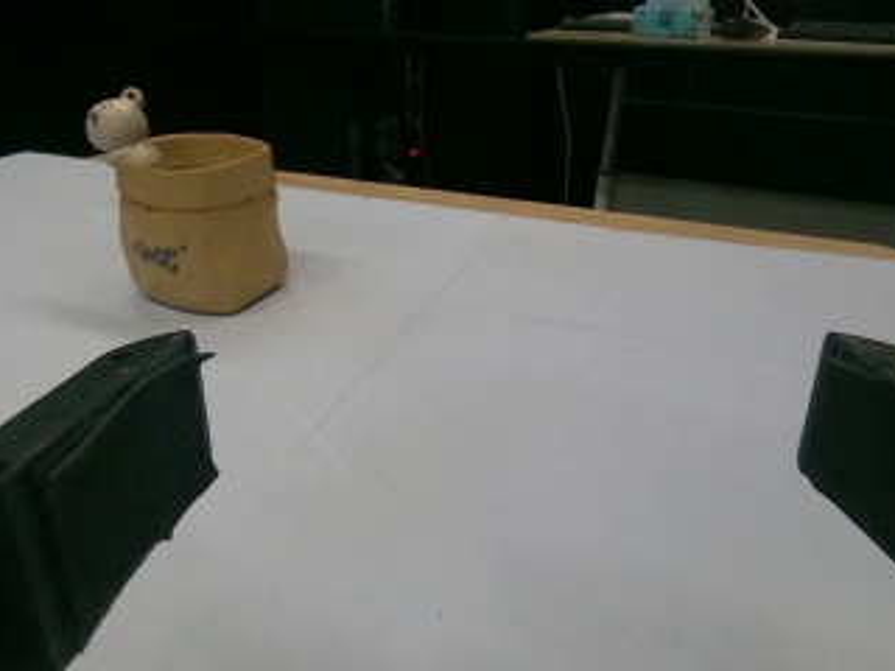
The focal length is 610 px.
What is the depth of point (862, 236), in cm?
148.5
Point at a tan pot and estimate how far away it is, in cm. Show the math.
Pixel: (202, 222)
Endpoints: (121, 235), (276, 214)
Size in the image = sqrt((276 - 121)^2 + (235 - 214)^2) = 156 px
Actual size ≈ 7.8 cm
Depth = focal length * actual size / size in the image = 610 * 7.8 / 156 = 30.5 cm
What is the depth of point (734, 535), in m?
0.19
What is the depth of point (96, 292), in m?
0.34
